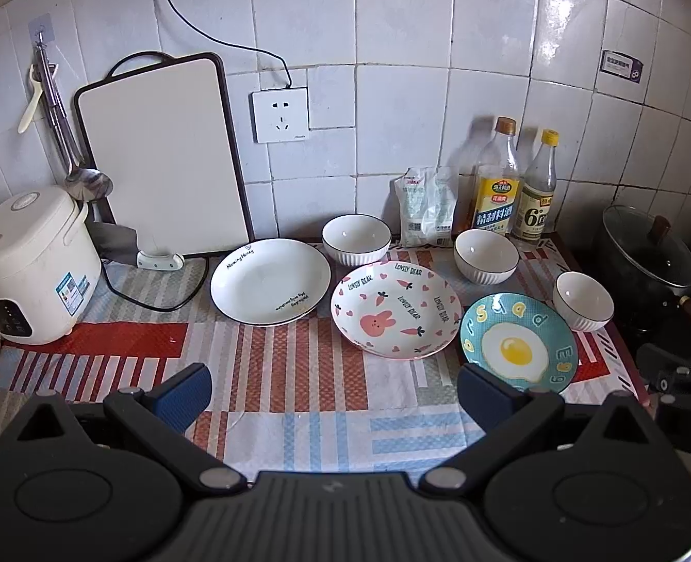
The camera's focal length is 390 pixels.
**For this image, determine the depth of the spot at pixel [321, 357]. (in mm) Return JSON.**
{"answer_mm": 546}

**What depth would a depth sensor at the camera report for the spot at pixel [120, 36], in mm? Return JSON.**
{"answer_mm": 435}

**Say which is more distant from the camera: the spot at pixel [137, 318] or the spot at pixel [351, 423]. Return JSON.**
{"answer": "spot at pixel [137, 318]"}

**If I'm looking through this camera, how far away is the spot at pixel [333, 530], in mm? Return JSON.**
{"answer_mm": 49}

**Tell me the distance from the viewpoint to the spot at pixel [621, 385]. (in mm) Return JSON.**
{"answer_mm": 485}

